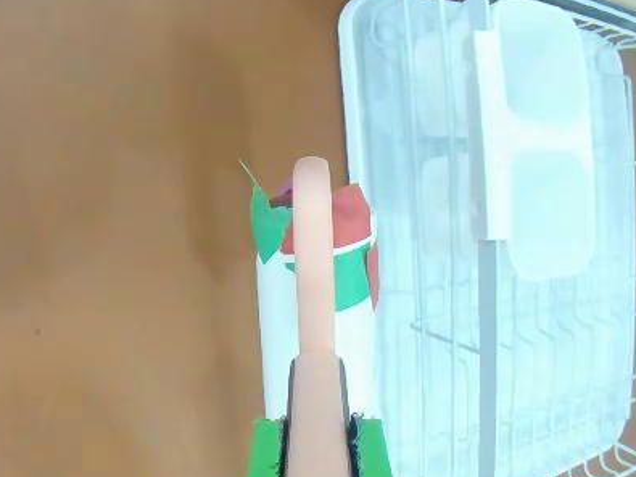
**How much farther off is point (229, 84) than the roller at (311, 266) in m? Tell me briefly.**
By about 0.216 m.

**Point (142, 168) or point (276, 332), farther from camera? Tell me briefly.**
Point (142, 168), by depth.

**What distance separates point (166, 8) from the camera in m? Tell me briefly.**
Close to 0.354 m.

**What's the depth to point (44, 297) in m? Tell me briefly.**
Maybe 0.329 m.

